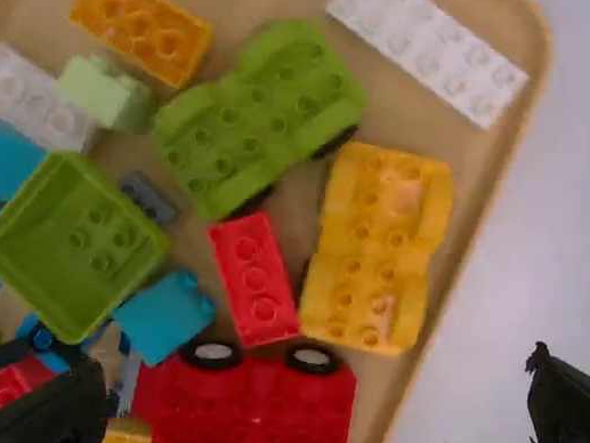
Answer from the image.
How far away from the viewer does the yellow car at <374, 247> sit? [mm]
The depth is 206 millimeters.
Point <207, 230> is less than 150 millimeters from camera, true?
no
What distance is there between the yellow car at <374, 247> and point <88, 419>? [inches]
I get 5.6 inches.
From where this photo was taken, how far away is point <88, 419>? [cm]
Roughly 8.9 centimeters.
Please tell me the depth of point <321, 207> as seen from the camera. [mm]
About 229 millimeters from the camera.
